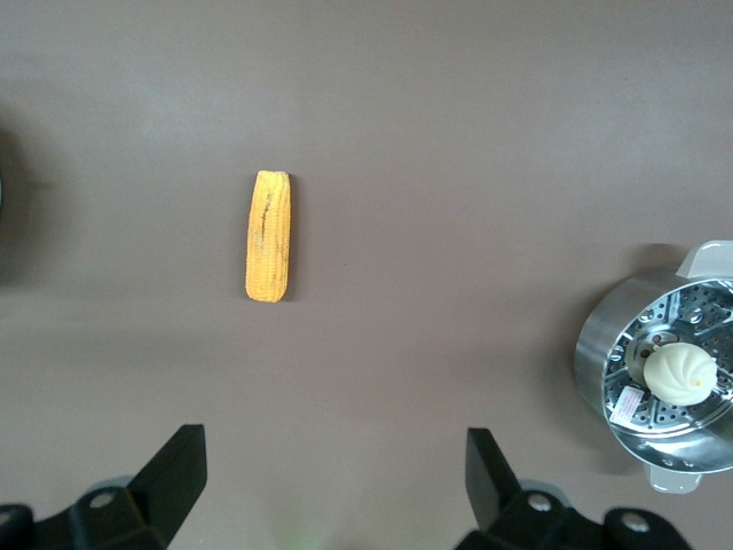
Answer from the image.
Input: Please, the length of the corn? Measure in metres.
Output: Approx. 0.151m.
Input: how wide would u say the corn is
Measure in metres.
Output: Approx. 0.047m.
